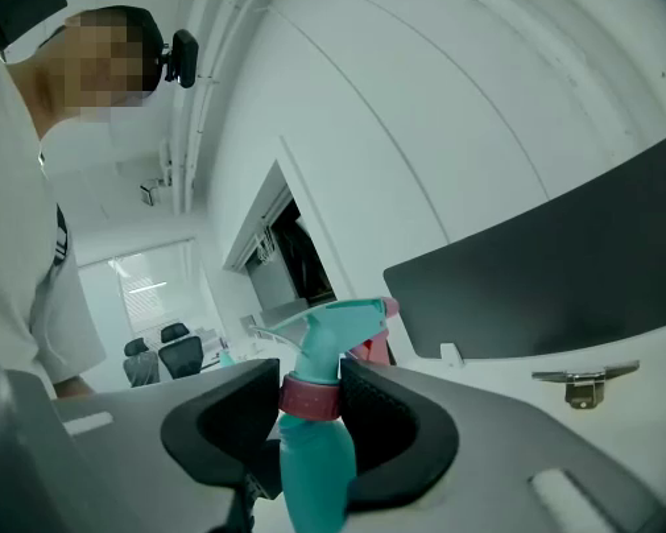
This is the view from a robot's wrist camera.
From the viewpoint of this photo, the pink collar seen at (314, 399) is 0.10 m away.
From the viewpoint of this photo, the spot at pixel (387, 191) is 0.65 m away.
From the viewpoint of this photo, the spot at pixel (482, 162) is 0.43 m away.
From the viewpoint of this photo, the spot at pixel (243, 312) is 2.58 m away.
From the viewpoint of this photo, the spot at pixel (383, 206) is 0.68 m away.
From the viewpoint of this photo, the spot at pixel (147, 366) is 1.56 m away.
